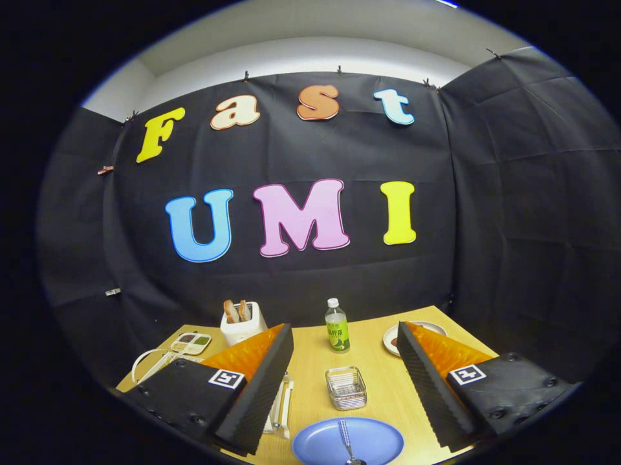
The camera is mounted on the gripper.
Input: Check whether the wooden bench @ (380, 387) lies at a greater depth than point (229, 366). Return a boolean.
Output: True
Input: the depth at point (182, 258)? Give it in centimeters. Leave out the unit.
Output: 77.0
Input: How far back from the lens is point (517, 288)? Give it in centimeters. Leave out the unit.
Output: 52.2
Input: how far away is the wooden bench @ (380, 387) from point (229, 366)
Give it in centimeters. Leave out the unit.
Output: 48.1
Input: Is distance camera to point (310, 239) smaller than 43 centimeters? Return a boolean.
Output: False
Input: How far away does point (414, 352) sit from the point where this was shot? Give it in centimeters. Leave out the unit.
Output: 8.5
